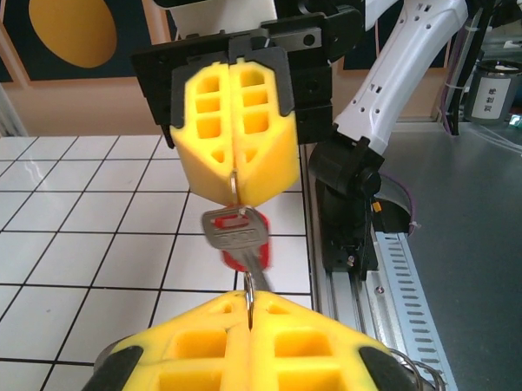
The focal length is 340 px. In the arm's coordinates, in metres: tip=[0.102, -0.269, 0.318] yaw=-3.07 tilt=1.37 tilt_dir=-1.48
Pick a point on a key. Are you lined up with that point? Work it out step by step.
Key: at (237, 230)
Going straight down, the gripper lands: below the image
Offset right in the image ≈ -0.004 m
Offset up in the image ≈ 0.038 m
Image right, in the arm's axes = (cos(yaw), sin(yaw)) = (cos(-3.07), sin(-3.07)) = (-0.997, -0.072)
Image up, in the arm's axes = (-sin(yaw), cos(yaw)) = (0.072, -0.997)
Move = offset right * image right + offset up * image up = -0.004 * (-0.997, -0.072) + 0.038 * (0.072, -0.997) = (0.007, -0.038) m
New position = tip + move = (0.102, -0.269) + (0.007, -0.038) = (0.109, -0.307) m
Length of the move = sqrt(0.007^2 + (-0.038)^2) = 0.039 m
Lined up (within 0.02 m)? 0.039 >= 0.02, so no
